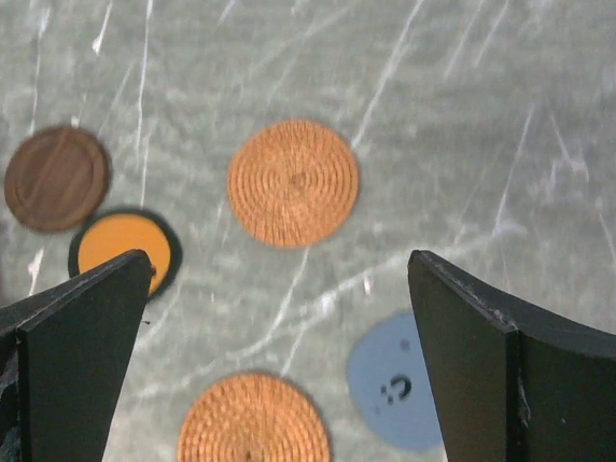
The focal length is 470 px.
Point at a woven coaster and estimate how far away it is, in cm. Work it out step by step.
Position in the image: (254, 423)
Opposite edges: (186, 417), (319, 417)
Span in the image = 319 − 186 = 133 px
True span ≈ 9.4 cm
Depth = focal length × true span / span in the image = 470 × 9.4 / 133 = 33.2 cm
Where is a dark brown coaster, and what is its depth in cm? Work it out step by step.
Position in the image: (57, 173)
Opposite edges: (57, 127), (57, 231)
Span in the image = 231 − 127 = 104 px
True span ≈ 8.7 cm
Depth = focal length × true span / span in the image = 470 × 8.7 / 104 = 39.3 cm
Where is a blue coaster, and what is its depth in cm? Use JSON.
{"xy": [387, 369], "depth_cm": 32.2}
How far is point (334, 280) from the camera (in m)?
0.340
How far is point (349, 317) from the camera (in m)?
0.334
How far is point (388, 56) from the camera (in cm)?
37.0
